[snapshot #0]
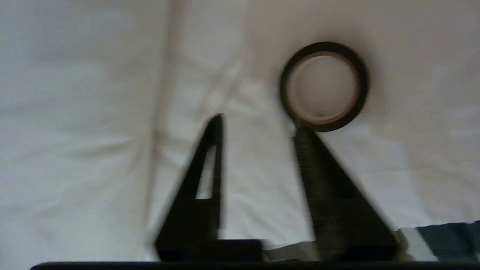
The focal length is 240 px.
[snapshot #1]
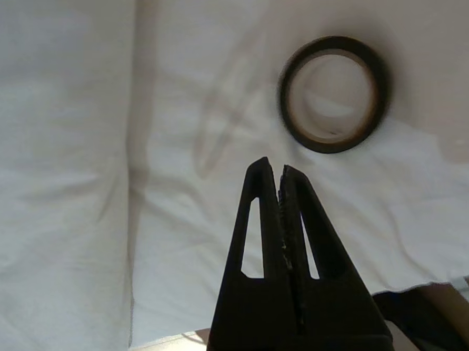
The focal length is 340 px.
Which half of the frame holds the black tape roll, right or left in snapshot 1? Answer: right
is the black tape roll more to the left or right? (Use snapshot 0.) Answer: right
